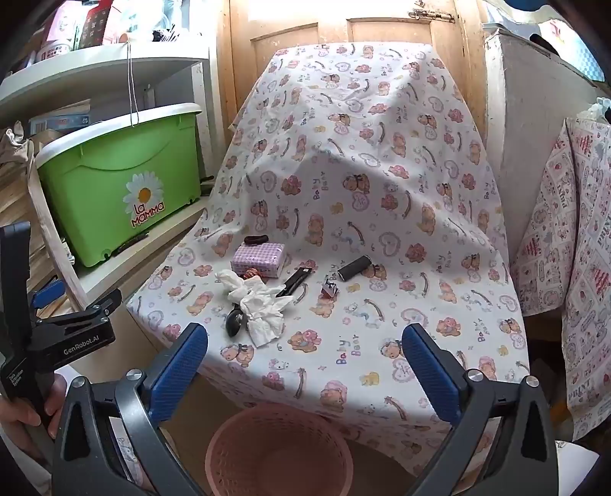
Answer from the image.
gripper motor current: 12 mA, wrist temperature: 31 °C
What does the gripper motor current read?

The gripper motor current reads 12 mA.

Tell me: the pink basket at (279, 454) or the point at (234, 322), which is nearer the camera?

the point at (234, 322)

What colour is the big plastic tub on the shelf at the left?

Green, with a white lid

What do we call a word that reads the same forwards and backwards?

It is called a palindrome.

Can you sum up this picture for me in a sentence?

A gripper with blue pads faces a surface draped in a cartoon-print cloth, with a few small items and a crumpled white tissue or cloth on it, next to shelves holding a green tub.

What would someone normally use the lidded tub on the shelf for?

Storing things

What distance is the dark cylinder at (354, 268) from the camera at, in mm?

321 mm

